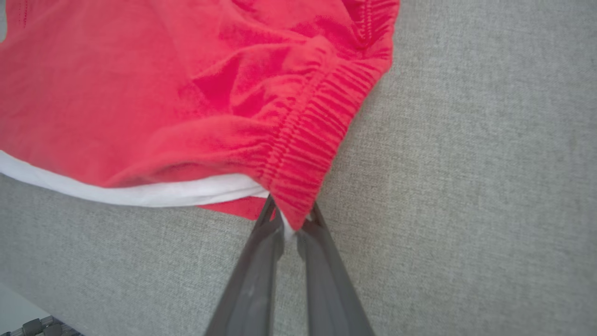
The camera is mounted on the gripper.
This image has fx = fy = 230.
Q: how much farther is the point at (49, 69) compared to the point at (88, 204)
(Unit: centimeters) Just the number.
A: 2.1
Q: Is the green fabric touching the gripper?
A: The fabric there is red, not green.
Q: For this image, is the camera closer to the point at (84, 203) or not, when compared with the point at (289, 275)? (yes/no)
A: no
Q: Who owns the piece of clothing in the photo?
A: The photo can't show who owns it.
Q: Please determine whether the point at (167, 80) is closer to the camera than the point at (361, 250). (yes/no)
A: no
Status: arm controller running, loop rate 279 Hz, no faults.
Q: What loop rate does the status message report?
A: 279 Hz
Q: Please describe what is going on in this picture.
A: A dark two-fingered gripper is at a gathered edge of a red cloth item with white trim. The cloth lies on a plain greyish surface, much of which is empty on the right. Part of something dark and green shows in the bottom left corner.
